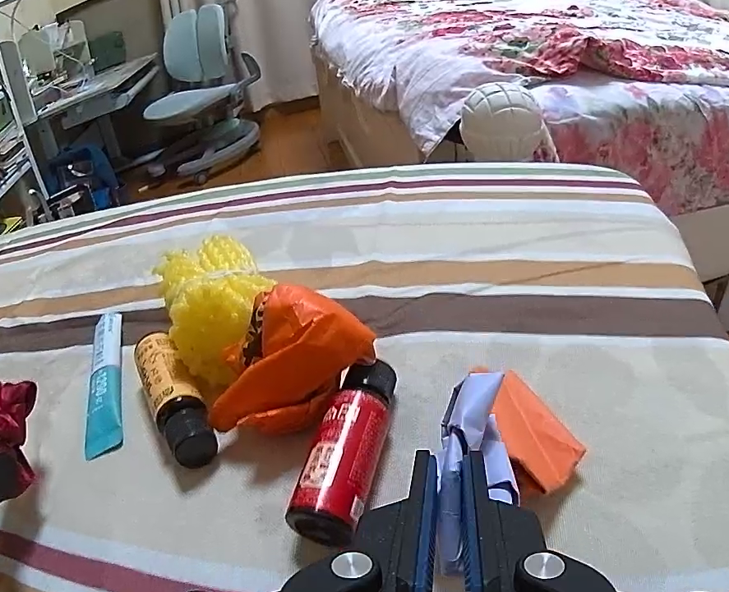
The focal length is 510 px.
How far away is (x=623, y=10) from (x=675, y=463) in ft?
4.405

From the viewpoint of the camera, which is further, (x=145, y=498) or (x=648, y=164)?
(x=648, y=164)

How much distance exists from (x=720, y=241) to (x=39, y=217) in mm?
1901

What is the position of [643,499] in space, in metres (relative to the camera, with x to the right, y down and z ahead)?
(0.092, 0.068, 0.142)

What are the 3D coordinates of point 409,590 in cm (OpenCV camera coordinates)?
(0.6, 4.8, 7.2)

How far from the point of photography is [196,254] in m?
0.234

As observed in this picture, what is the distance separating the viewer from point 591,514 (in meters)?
0.143

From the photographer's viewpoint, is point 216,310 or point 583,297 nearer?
point 216,310

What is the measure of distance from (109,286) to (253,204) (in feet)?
0.400

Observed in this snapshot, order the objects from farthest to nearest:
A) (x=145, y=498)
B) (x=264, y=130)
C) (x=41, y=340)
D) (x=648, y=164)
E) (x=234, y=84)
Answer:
1. (x=264, y=130)
2. (x=234, y=84)
3. (x=648, y=164)
4. (x=41, y=340)
5. (x=145, y=498)

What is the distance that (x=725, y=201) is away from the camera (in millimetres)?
673

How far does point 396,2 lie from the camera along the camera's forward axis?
4.934 ft

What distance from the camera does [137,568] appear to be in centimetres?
15.3

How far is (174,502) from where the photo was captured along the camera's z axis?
0.575 ft

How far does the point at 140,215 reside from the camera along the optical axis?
0.407m

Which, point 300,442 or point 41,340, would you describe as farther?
point 41,340

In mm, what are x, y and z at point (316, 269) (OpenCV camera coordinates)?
(-27, -15, 282)

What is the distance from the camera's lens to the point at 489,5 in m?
1.206

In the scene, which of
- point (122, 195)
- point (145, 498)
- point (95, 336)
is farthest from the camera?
point (122, 195)

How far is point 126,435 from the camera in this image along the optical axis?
0.207 metres

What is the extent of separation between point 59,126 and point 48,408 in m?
2.118

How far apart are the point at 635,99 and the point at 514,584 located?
661mm

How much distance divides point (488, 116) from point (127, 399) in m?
0.432
